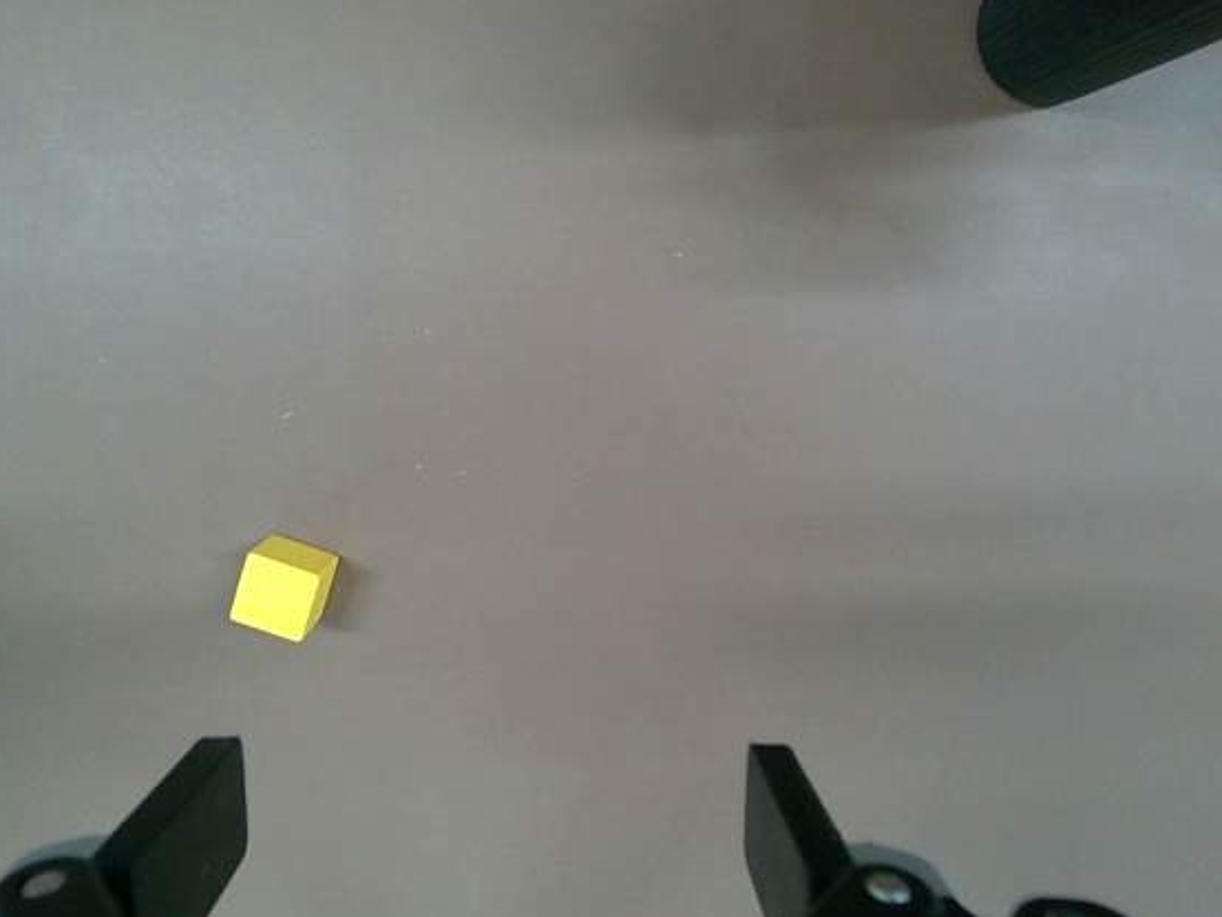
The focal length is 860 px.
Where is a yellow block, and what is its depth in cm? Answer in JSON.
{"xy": [286, 577], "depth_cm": 55.2}
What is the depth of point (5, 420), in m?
0.59
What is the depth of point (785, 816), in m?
0.12
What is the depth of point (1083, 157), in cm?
54.8
